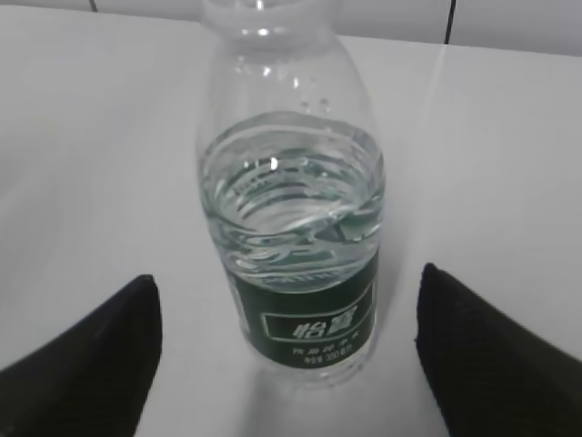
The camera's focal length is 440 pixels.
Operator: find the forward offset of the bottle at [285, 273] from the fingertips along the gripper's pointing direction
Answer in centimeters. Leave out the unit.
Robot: 1.5
